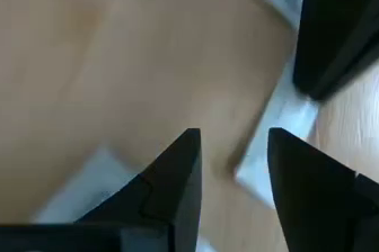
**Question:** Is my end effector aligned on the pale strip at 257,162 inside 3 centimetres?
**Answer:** Yes.

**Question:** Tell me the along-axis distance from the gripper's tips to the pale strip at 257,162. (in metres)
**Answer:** 0.014 metres.

